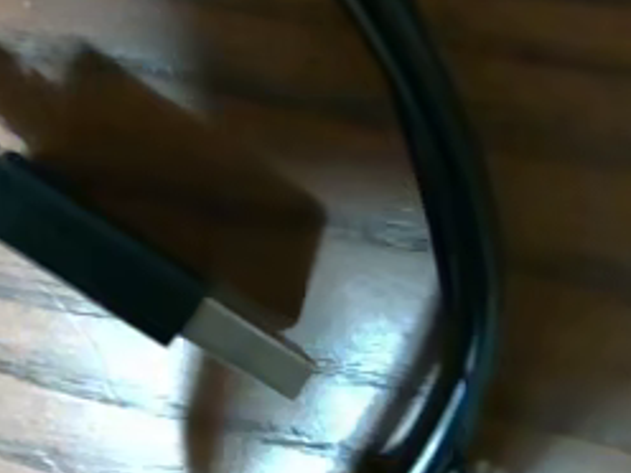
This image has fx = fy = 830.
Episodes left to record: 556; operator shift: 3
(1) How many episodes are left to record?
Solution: There are 556 episodes left to record.
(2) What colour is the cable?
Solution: The cable is black.
(3) For this image, determine the depth of the point at (288, 314). Reply in plain English.
Solution: Seen from the camera, the point at (288, 314) lies at a depth of 87 millimeters.
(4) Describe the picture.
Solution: A dark USB-style plug with a metal end and a curved black cable are seen close up over a brown, wood-like surface with shadows and bright reflections.
(5) Give me the range from the camera to the point at (606, 120). Reply in plain English.
Solution: The distance between the lens and the point at (606, 120) is 73 millimeters.
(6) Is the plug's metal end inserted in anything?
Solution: No, the plug's metal end is free and exposed.
(7) Give me the direct distance from the point at (202, 171) to the USB plug seen at (138, 268). Reply in plain English.
Solution: Going straight from the point at (202, 171) to the USB plug seen at (138, 268) covers 11 millimeters.
